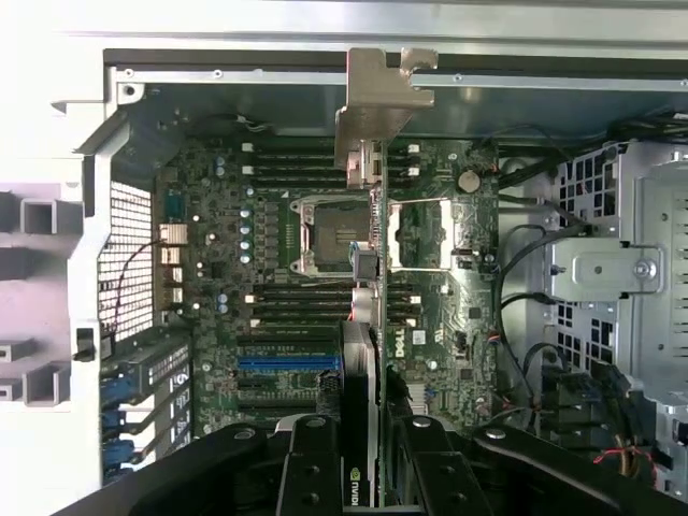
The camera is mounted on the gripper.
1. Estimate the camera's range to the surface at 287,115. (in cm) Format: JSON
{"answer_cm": 33.8}
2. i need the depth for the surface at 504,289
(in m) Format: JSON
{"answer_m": 0.405}
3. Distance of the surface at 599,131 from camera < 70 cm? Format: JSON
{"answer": true}
